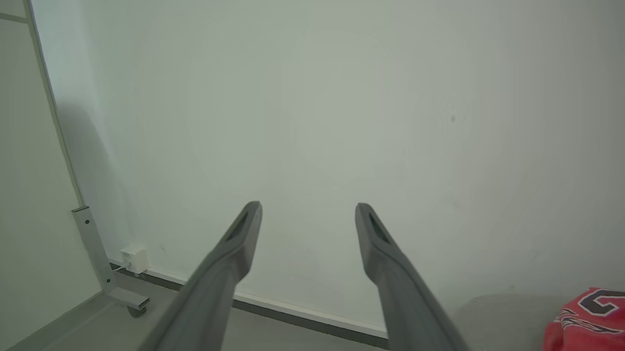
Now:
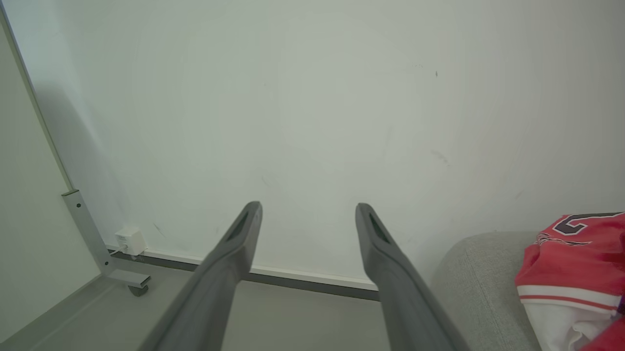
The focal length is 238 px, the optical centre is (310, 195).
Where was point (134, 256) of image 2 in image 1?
[136, 274]
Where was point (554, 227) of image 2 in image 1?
[580, 302]
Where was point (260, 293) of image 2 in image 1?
[258, 326]
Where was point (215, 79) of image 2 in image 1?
[228, 109]
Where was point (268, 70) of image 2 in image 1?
[281, 105]
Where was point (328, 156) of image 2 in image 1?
[336, 193]
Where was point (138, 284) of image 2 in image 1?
[137, 306]
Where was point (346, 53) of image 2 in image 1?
[360, 93]
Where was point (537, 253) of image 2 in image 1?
[560, 338]
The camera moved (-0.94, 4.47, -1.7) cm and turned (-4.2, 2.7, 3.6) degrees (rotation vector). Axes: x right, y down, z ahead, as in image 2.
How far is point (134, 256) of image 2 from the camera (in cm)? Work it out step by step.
In image 1: (136, 274)
Lens distortion: small
With the camera's turn undone = (136, 274) rotated by (4.2, -2.7, -3.6) degrees = (127, 269)
Disparity in y = 269 - 256 = 13 px
Pixels from centre = 269 - 195 = 74 px
Depth = (focal length × move down - pixels from centre × move ahead) / disparity = (238 × 4.47 - 74 × (-1.7)) / 13 = (1063.86 - (-125.8)) / 13 = 1189.66 / 13 = 91.5 cm
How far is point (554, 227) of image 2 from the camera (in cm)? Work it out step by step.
In image 1: (580, 302)
Lens distortion: too large to triangulate
Depth by eye ≈ 30.1 cm
